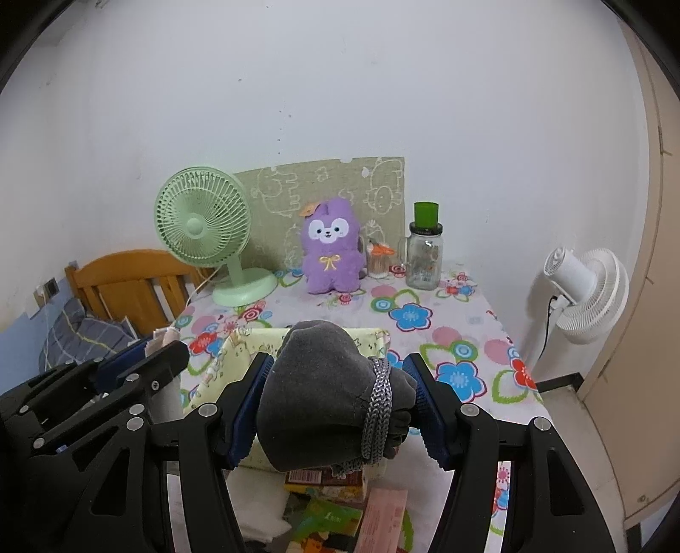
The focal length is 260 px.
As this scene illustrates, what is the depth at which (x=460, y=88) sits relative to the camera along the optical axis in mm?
443

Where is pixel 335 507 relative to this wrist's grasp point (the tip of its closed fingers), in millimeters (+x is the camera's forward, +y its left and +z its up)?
(56, 3, -167)

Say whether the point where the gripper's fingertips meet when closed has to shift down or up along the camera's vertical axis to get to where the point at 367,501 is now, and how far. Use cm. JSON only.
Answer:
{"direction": "down", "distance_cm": 18.2}

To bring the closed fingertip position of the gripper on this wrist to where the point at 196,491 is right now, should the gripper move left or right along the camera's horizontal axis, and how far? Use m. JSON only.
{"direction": "left", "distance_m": 0.034}

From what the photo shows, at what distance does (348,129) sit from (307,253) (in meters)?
0.313

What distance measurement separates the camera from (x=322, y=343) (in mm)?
83

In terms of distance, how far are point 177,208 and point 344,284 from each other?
38.6 cm

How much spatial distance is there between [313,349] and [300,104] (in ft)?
2.072

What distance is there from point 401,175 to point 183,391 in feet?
2.110

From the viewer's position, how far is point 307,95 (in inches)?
19.30

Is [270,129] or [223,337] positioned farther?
[270,129]

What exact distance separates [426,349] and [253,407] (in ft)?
1.195

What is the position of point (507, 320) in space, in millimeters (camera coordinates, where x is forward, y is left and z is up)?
(751, -572, -99)

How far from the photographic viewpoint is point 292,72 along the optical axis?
1.501 ft

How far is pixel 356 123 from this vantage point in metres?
0.522

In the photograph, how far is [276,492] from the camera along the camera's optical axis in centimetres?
19.9

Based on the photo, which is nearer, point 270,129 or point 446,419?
point 446,419

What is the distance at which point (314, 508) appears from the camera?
0.185 metres

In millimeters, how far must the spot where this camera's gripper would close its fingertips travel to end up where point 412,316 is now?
377

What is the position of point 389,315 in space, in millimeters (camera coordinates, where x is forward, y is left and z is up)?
(492, -99, -45)

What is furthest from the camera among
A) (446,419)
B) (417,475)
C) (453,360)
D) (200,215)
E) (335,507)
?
(200,215)

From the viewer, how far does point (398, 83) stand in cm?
46.0

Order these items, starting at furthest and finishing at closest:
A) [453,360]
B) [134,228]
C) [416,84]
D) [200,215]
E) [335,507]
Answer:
[134,228], [416,84], [200,215], [453,360], [335,507]

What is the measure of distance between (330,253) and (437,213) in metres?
0.242

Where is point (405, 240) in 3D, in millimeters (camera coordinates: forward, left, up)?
(658, -174, 132)

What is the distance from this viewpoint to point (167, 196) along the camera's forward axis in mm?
406

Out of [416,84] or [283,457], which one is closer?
[283,457]
